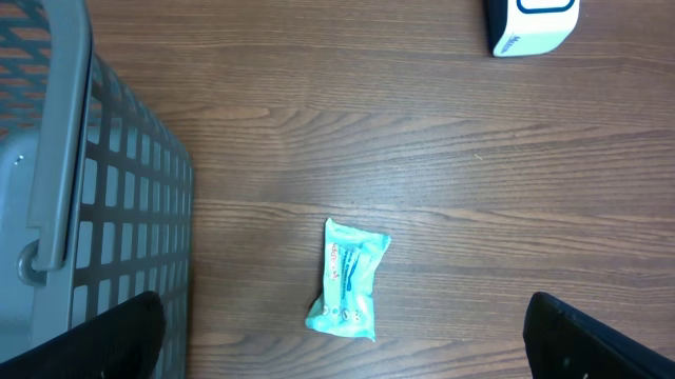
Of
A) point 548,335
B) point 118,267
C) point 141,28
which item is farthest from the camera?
point 141,28

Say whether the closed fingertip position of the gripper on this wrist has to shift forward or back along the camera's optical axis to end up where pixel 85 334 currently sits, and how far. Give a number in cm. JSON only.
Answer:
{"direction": "back", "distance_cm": 2.5}

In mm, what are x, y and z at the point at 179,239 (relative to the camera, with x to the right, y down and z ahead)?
(-171, 52, 364)

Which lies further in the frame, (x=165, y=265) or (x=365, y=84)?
(x=365, y=84)

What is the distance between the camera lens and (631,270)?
43.9 centimetres

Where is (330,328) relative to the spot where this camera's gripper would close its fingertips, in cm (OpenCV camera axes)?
(-0.9, 12.4, 29.3)

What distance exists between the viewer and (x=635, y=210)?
44.9 cm

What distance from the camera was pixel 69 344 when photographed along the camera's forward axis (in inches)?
2.62

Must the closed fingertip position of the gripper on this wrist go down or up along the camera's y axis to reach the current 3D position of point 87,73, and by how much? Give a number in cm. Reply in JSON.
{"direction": "up", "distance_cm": 9.2}

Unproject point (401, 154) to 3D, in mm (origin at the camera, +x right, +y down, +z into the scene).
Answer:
(80, -47, 446)

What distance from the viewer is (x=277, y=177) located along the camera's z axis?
1.432 ft

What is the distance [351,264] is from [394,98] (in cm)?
22.5

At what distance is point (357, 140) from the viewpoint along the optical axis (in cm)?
44.6

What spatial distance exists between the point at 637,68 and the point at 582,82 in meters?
0.084

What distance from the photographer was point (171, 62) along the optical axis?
1.475 ft

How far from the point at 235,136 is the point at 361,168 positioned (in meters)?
0.167

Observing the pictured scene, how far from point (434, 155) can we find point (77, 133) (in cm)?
37.8

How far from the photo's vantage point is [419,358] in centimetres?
41.6

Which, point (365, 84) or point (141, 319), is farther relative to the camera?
point (365, 84)

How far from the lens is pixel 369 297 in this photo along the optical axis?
15.91 inches

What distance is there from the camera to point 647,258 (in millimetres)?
442

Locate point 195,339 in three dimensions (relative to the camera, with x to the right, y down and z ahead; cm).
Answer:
(-17.4, 18.0, 40.9)

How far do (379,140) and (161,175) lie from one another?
0.258 meters

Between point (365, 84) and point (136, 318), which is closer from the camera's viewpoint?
point (136, 318)

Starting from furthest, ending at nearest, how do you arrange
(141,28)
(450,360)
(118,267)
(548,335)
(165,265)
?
(141,28), (450,360), (165,265), (118,267), (548,335)

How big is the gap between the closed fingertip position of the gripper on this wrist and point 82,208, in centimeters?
18.0

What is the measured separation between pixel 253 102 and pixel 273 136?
53 mm
